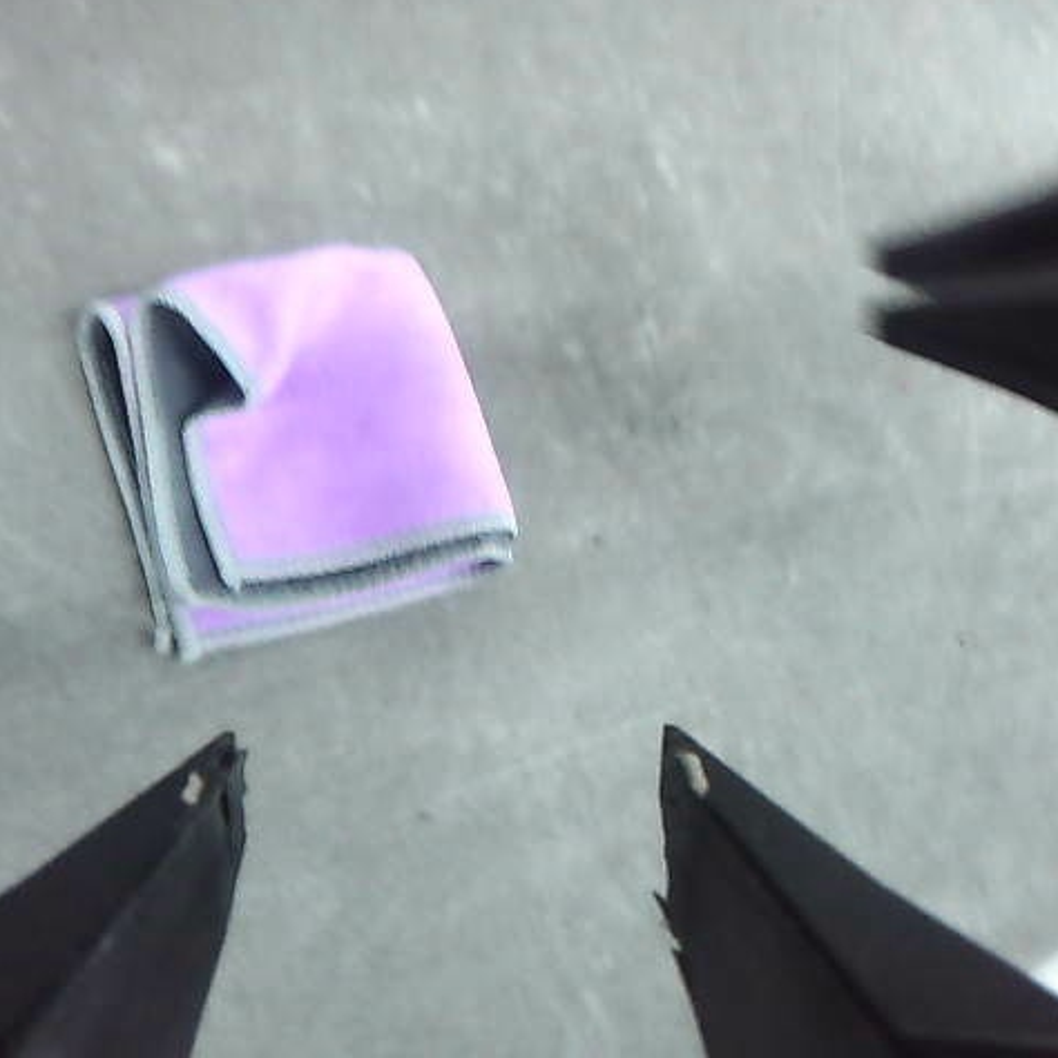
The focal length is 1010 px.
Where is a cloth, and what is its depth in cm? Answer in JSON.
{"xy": [297, 443], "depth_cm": 33.7}
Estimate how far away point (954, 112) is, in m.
0.667
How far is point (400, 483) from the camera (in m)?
0.353
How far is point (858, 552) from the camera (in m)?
0.462
